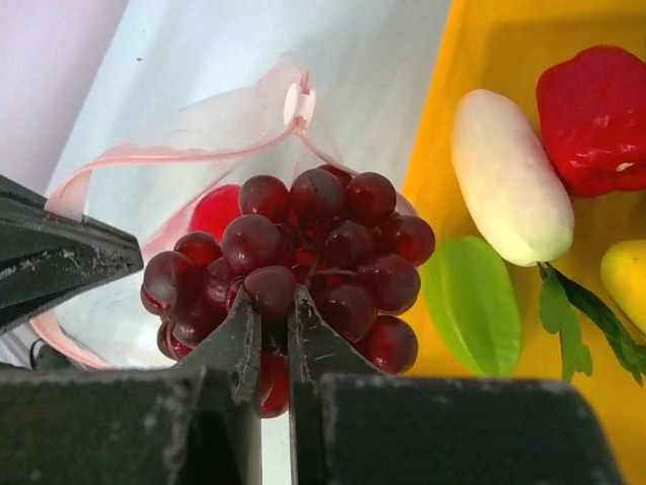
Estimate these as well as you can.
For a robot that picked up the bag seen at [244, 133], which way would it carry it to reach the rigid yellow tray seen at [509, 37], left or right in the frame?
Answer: Right.
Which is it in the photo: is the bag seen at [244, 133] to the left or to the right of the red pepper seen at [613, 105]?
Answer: Left.
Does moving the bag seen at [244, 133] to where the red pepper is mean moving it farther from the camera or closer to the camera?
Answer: Closer.
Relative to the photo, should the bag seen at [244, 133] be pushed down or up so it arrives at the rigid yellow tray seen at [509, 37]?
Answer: Up.
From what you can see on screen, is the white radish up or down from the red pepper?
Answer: Down.
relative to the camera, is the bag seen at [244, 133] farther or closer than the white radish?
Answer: Farther.
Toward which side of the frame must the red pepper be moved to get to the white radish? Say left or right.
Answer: Left.
